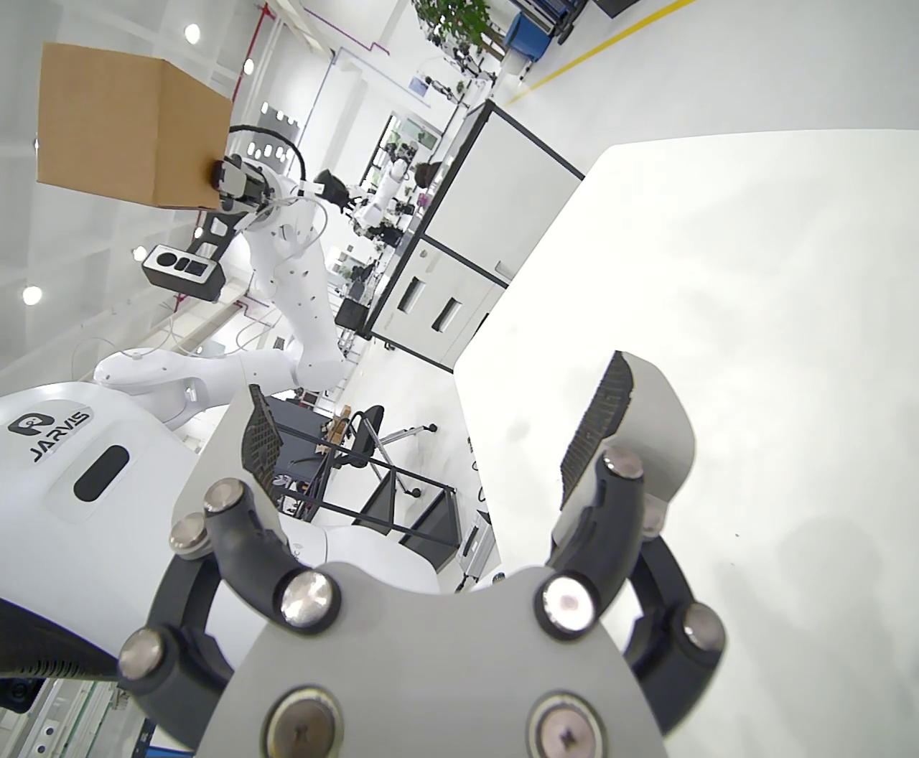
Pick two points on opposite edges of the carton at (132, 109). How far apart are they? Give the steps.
Physical size ≈ 8.2 cm
Endpoints: (119, 200), (141, 55)
Size in pixels = sqrt((141 - 119)^2 + (200 - 55)^2) = 147 px
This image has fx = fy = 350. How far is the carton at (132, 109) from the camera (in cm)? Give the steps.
Distance from the camera = focal length * physical size / size in pixels = 350 * 8.2 / 147 = 19.5 cm
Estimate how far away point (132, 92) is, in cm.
17.6
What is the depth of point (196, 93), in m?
0.21
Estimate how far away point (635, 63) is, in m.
1.77
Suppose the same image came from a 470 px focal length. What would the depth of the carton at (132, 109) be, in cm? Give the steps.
Distance from the camera = focal length * physical size / size in pixels = 470 * 8.2 / 147 = 26.2 cm
